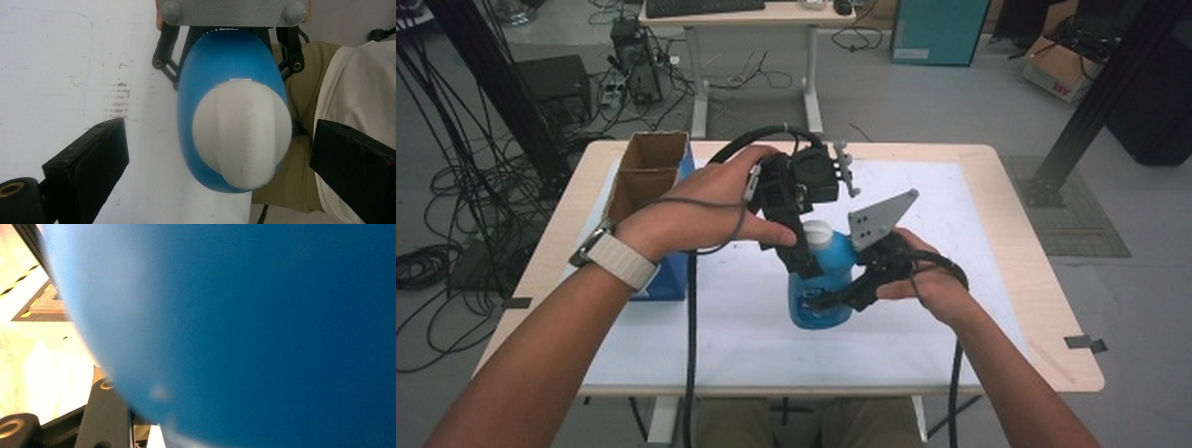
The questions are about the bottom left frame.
lens-to-point at <48, 382> distance (m): 0.349
the point at <89, 426> depth estimate (m): 0.062
the point at <24, 324> distance to camera (m): 1.399
the point at <9, 368>/the point at <38, 311> farther from lens: point at <38, 311>
farther object (the point at <62, 429> | the point at <43, 331>): point at <43, 331>
the point at <48, 382> to the point at <62, 429> straight line (m): 0.354
